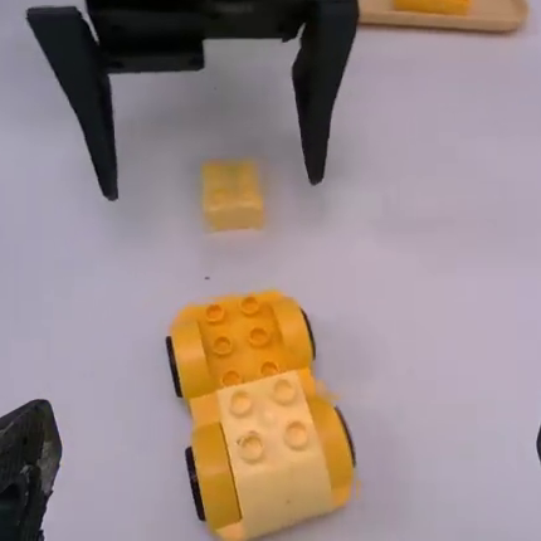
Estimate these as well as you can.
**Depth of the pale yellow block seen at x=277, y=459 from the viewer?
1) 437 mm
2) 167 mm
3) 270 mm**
2

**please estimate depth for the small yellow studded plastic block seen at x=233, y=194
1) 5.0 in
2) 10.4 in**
2

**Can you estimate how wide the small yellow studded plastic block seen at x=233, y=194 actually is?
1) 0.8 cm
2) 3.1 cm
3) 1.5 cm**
2

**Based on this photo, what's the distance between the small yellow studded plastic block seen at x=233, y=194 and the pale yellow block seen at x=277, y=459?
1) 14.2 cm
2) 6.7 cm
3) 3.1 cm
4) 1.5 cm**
1

